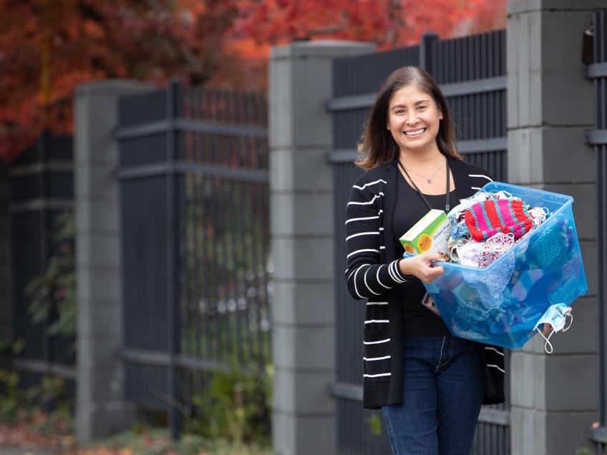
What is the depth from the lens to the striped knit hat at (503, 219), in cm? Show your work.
Opposite edges: (464, 222), (531, 218)
Real size parallel to the image plane ≈ 22.6 cm
Size in the image = sqrt((531 - 464)^2 + (222 - 218)^2) = 67 px
Focal length ≈ 3180 px
Depth = focal length * real size / size in the image = 3180 * 22.6 / 67 = 1072.7 cm
